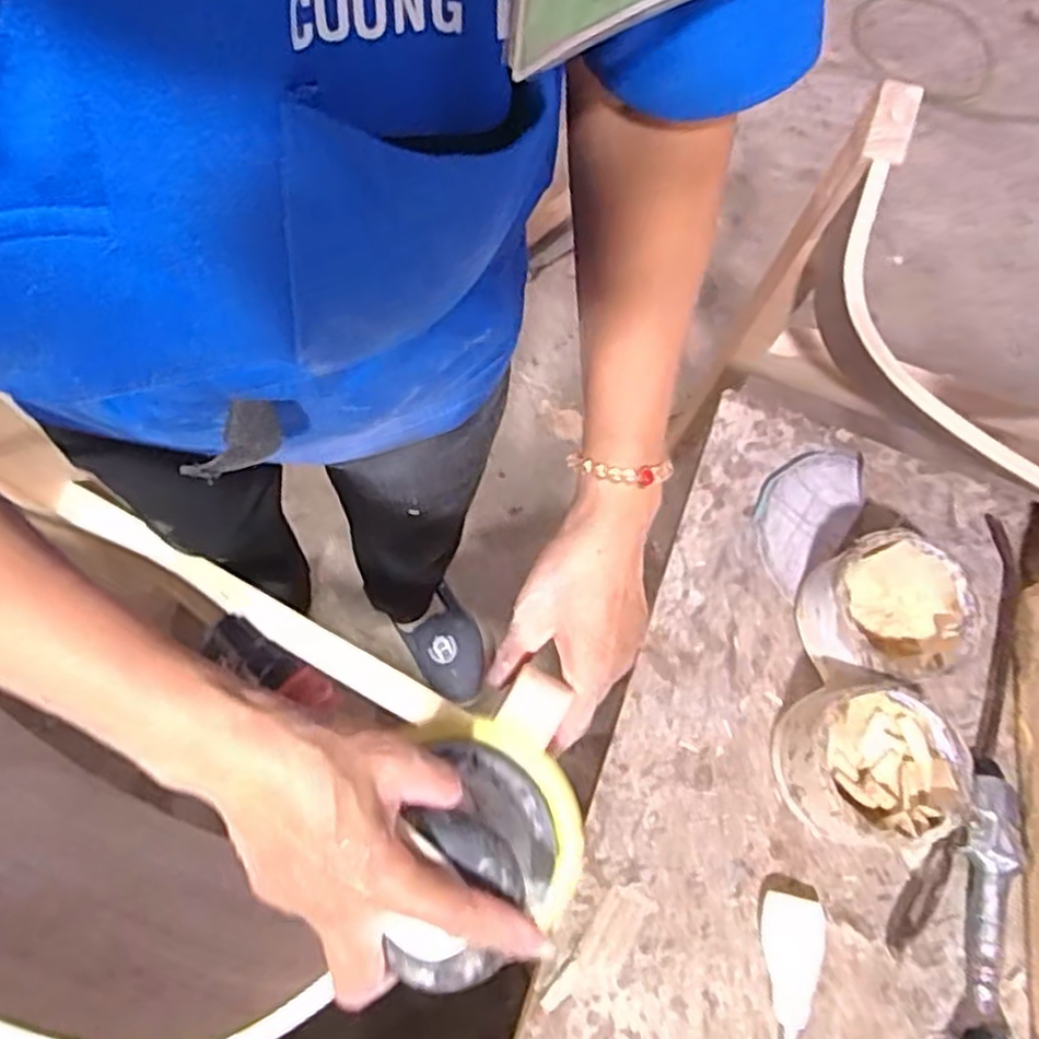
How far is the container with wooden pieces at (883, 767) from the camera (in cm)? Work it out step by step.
Endpoints: (771, 766), (971, 766)
Physical size ≈ 11.2 cm
Size in pixels = 971 − 771 = 200 px
Focal length ≈ 810 px
Depth = focal length × physical size ÷ size in pixels = 810 × 11.2 ÷ 200 = 45.4 cm
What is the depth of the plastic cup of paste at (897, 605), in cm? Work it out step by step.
Endpoints: (794, 604), (976, 605)
Physical size ≈ 10.8 cm
Size in pixels = √((976 − 794)² + (605 − 604)²) = 182 px
Depth = focal length × physical size ÷ size in pixels = 810 × 10.8 ÷ 182 = 48.1 cm
